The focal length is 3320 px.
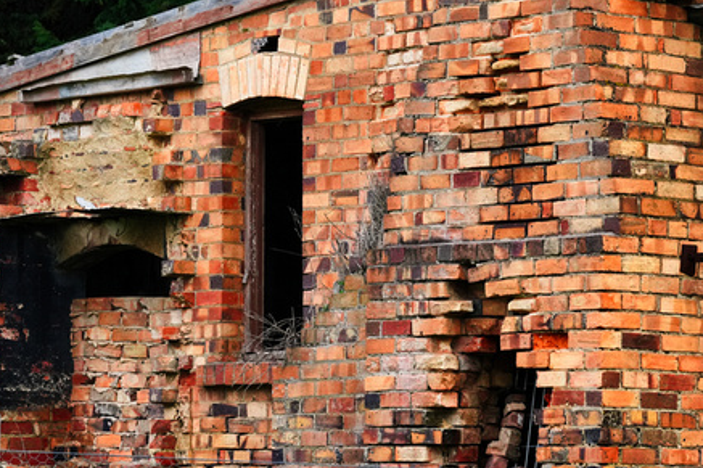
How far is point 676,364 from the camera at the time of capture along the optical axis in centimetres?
1780

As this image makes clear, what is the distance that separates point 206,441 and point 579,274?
5868mm

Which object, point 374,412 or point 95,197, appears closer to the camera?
point 374,412

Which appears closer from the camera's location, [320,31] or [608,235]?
[608,235]

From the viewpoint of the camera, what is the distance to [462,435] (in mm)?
18745

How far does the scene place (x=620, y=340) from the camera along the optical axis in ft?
57.3

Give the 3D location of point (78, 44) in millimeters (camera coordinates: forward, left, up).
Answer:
(24149, 1996, 1385)

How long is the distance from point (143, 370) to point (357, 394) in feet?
10.6

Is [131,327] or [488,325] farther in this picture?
[131,327]

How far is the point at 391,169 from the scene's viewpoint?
62.6ft

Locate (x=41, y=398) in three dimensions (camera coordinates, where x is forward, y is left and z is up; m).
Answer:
(24.23, 2.27, -1.20)

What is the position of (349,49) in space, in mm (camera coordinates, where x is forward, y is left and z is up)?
(21916, 11, 1223)

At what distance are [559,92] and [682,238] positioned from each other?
1064 mm

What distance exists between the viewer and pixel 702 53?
735 inches

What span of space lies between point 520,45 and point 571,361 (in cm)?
178

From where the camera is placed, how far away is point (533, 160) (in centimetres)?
1797

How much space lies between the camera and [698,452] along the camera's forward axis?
17.9 meters

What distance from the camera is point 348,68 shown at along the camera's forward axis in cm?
2189

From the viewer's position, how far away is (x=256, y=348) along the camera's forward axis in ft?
75.2

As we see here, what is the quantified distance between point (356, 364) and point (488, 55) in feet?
10.3

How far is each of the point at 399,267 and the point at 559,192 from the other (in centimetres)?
151
